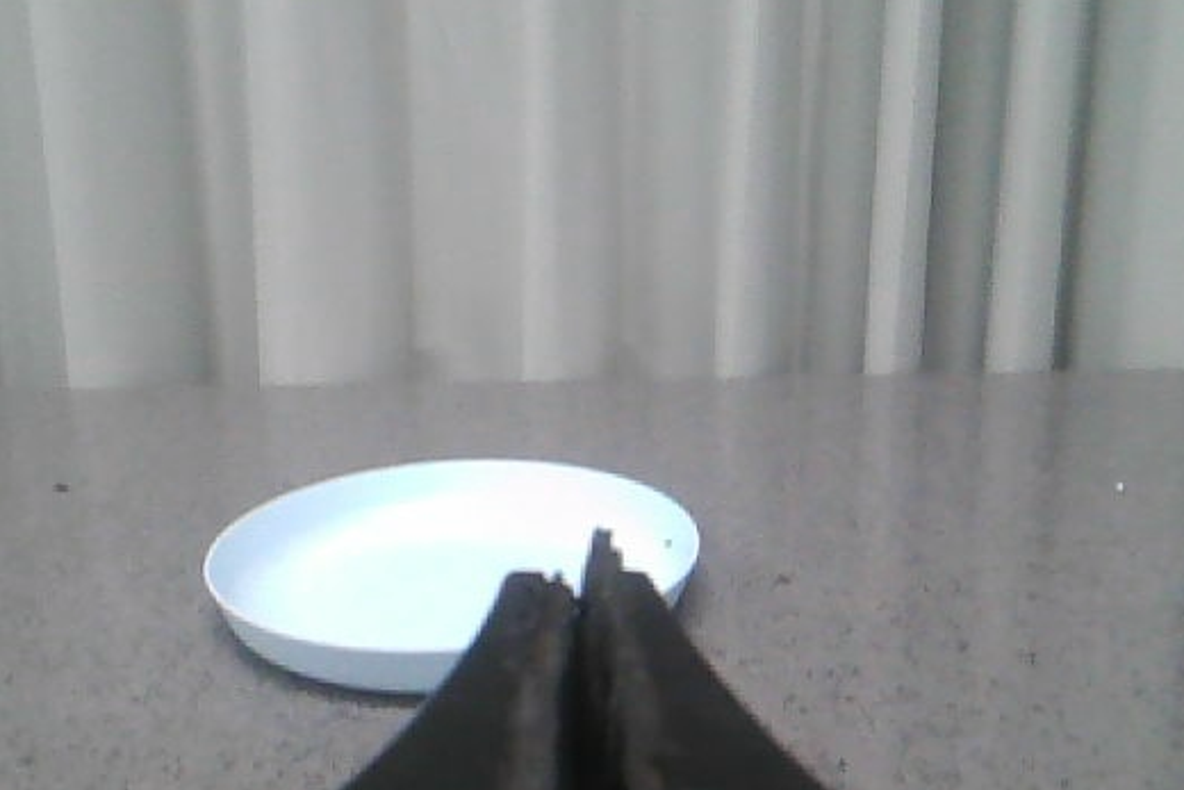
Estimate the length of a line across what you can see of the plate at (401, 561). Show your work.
True size ~ 18.5 cm
Opposite edges: (230, 626), (680, 504)
Size in the image = sqrt((680 - 230)**2 + (626 - 504)**2) = 466 px
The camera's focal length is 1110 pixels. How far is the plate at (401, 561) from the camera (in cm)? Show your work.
Distance = focal length * true size / size in the image = 1110 * 18.5 / 466 = 44.1 cm
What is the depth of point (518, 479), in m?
0.515
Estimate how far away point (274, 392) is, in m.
0.762
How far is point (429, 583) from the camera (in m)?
0.440
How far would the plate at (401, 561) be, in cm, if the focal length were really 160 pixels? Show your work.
Distance = focal length * true size / size in the image = 160 * 18.5 / 466 = 6.4 cm
